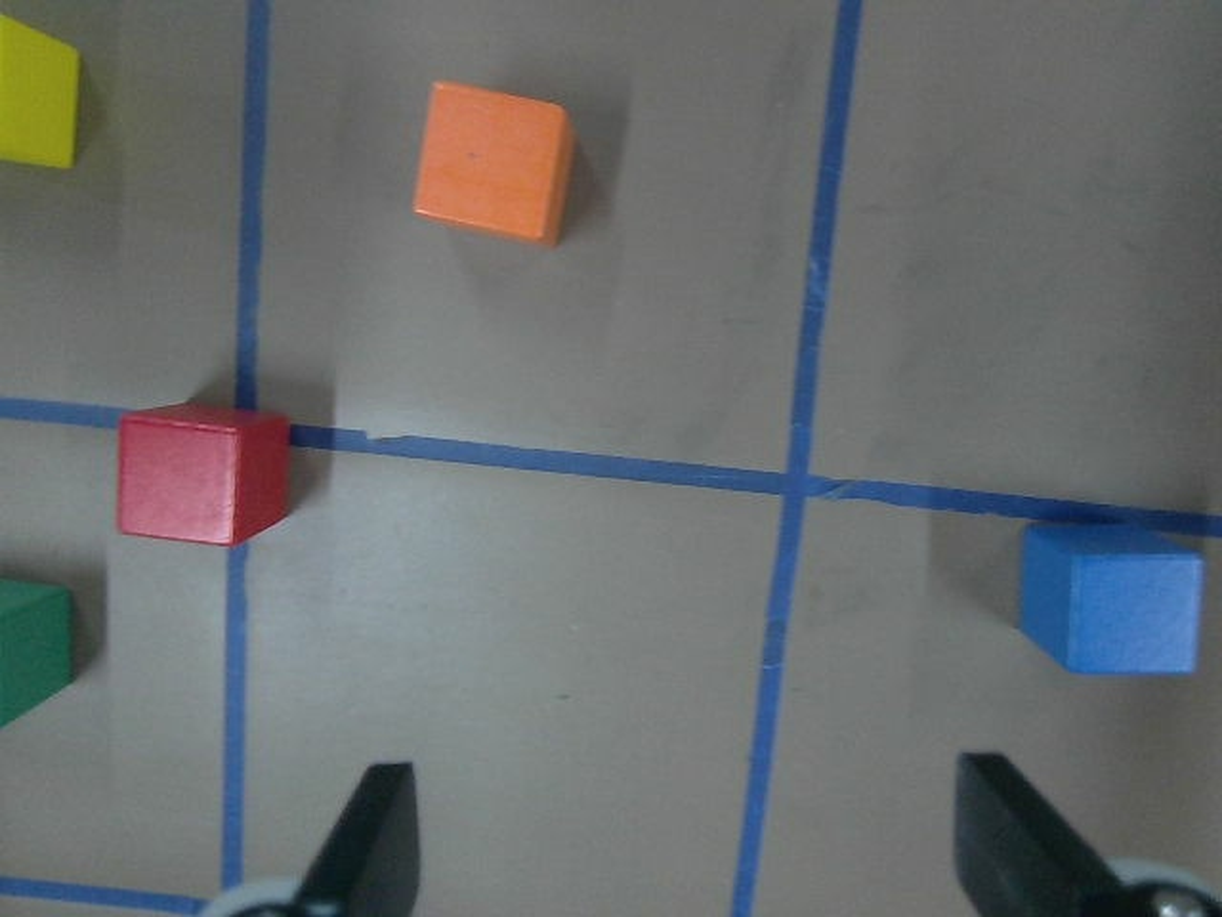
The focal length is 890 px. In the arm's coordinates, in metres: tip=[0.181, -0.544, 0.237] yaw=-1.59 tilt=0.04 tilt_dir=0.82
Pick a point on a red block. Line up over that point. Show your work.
Red block: at (201, 469)
Where the gripper would land: (657, 541)
Offset right in the image: about -0.179 m
Offset up in the image: about 0.041 m
Image right, in the arm's axes = (cos(yaw), sin(yaw)) = (cos(-1.59), sin(-1.59)) = (-0.019, -1.000)
Image up, in the arm's axes = (-sin(yaw), cos(yaw)) = (1.000, -0.019)
Move = offset right * image right + offset up * image up = -0.179 * (-0.019, -1.000) + 0.041 * (1.000, -0.019) = (0.044, 0.178) m
Goal = tip + move = (0.181, -0.544) + (0.044, 0.178) = (0.225, -0.366) m
Distance to move = sqrt(0.044^2 + 0.178^2) = 0.183 m
Lined up already (within 0.02 m)? 0.183 >= 0.02, so no
